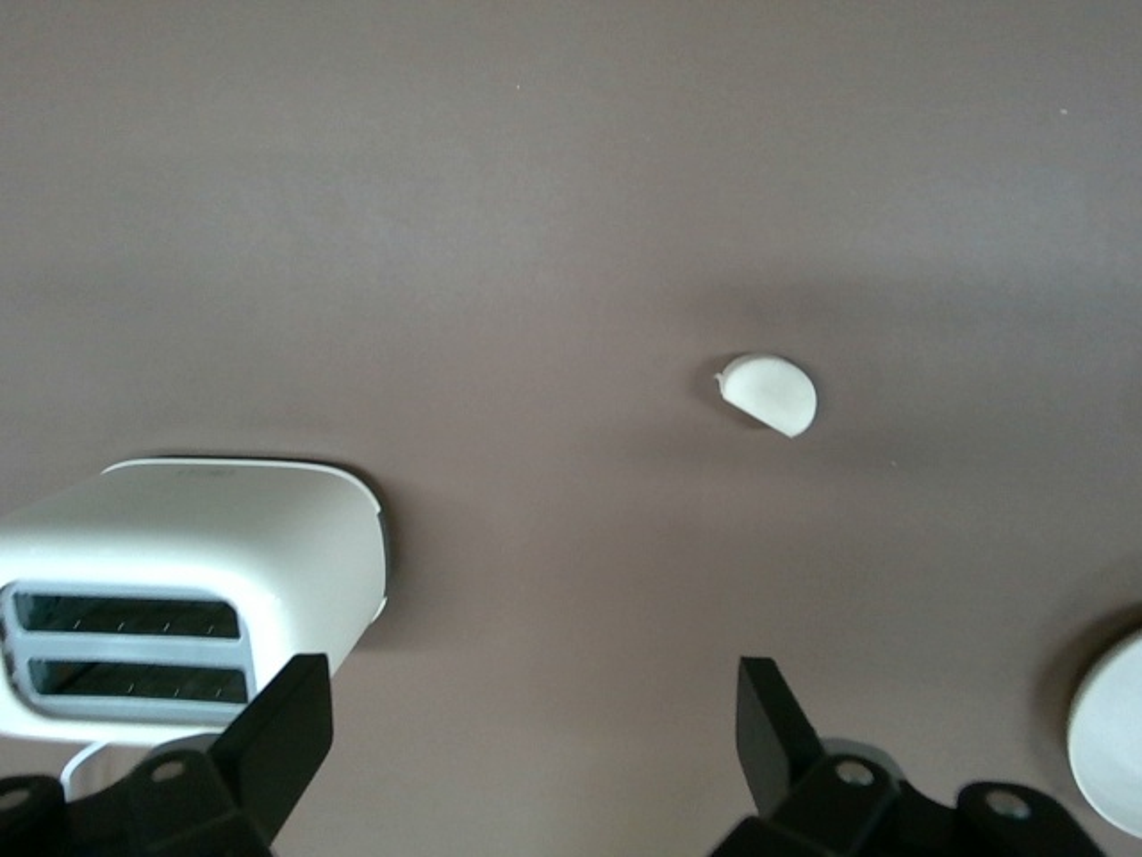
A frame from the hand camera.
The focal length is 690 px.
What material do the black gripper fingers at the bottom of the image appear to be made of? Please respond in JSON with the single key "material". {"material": "plastic"}
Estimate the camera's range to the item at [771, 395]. about 44.9 centimetres
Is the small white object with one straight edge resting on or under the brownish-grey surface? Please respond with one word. On
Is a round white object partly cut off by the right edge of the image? Yes, a round white object is partly cut off by the right edge of the image.
